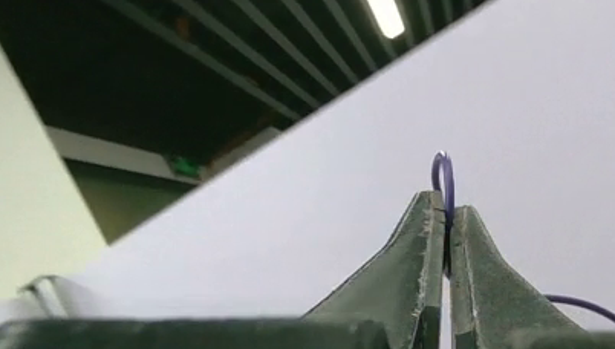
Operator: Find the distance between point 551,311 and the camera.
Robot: Around 8.2 cm
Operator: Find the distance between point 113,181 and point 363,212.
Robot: Around 251.7 cm
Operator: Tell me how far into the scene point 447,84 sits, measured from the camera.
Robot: Around 72.1 cm
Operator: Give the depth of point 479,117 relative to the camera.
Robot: Around 70.9 cm
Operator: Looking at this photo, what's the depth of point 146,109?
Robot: Around 312.2 cm
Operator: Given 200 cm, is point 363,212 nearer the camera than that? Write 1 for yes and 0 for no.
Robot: 1
